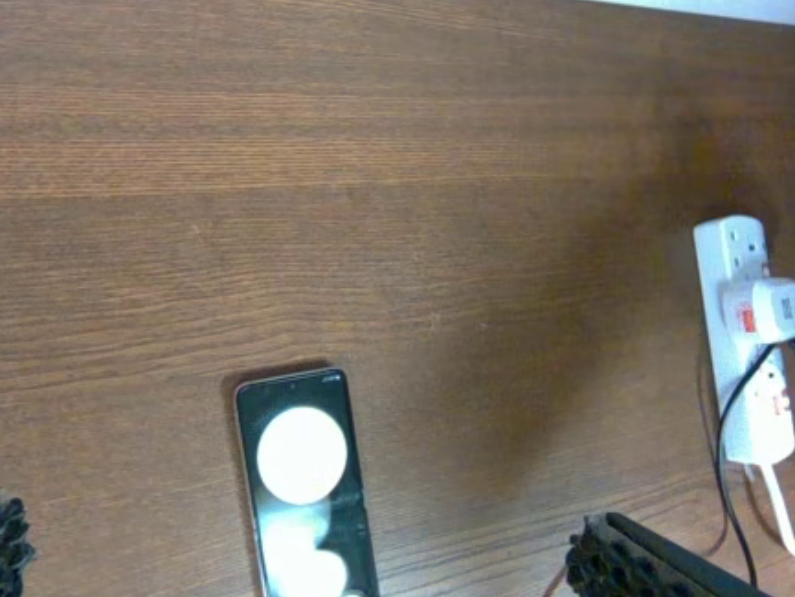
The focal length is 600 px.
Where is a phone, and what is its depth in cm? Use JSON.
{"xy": [302, 465], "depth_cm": 35.1}
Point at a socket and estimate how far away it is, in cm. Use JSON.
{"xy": [729, 237], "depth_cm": 49.1}
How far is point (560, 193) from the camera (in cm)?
45.5
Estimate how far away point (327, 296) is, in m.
0.374
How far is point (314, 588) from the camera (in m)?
0.348
